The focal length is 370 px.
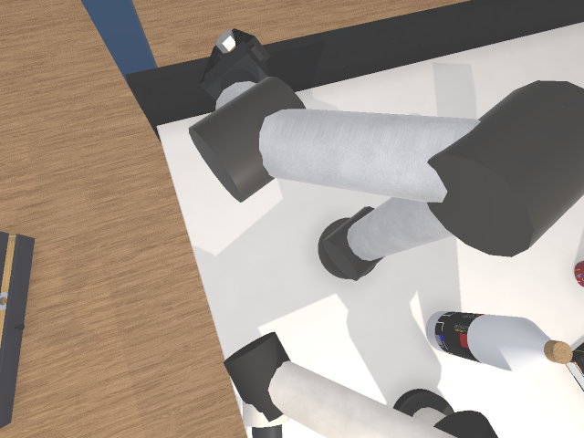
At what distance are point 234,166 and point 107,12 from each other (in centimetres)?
114.1

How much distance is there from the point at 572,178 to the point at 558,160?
0.062ft

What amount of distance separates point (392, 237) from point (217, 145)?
0.856 feet

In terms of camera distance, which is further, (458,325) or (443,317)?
(443,317)

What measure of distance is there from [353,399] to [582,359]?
24.04 inches

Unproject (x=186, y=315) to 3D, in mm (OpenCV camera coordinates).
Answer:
(-461, 421, 1605)

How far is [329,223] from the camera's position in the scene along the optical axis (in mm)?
829

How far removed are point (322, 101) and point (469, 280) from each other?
54.3 cm

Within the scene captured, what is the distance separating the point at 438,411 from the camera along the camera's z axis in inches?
28.31

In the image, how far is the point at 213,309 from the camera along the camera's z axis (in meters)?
0.761

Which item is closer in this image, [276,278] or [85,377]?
[276,278]

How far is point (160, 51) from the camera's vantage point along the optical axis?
1.842 metres

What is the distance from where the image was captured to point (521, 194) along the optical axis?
248 millimetres

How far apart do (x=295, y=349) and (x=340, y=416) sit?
0.813 feet

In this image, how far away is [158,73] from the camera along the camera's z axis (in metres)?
0.667

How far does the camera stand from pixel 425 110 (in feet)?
3.017

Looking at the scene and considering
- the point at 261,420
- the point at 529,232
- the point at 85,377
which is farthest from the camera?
the point at 85,377

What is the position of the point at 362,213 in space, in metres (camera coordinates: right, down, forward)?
(0.137, -0.011, 0.710)

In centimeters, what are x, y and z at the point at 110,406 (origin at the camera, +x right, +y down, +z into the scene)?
(-74.0, 76.6, 149.8)

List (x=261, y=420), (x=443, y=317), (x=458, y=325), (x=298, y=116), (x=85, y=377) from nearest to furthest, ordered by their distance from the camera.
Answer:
(x=298, y=116)
(x=261, y=420)
(x=458, y=325)
(x=443, y=317)
(x=85, y=377)

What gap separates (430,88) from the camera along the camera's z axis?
3.065 feet

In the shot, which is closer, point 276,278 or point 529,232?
point 529,232

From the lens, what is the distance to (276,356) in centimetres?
60.7
